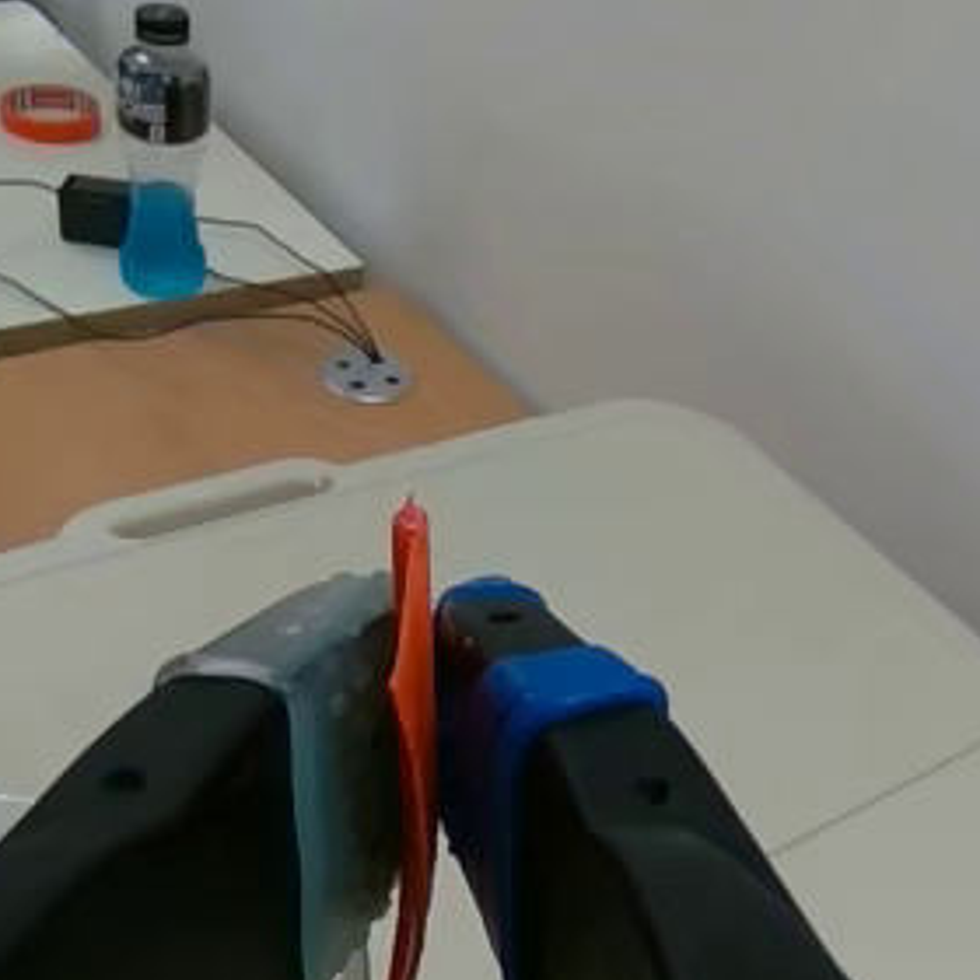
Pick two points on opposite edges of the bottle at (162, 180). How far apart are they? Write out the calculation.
True size: about 22.6 cm
Endpoints: (162, 5), (162, 299)
Size in the image = 299 - 5 = 294 px
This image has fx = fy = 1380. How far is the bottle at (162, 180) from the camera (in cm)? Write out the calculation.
Distance from the camera = focal length * true size / size in the image = 1380 * 22.6 / 294 = 106.1 cm
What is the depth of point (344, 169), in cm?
121.6
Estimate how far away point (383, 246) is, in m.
1.206
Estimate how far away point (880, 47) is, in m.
0.742
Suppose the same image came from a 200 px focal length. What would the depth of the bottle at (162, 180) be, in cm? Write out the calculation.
Distance from the camera = focal length * true size / size in the image = 200 * 22.6 / 294 = 15.4 cm
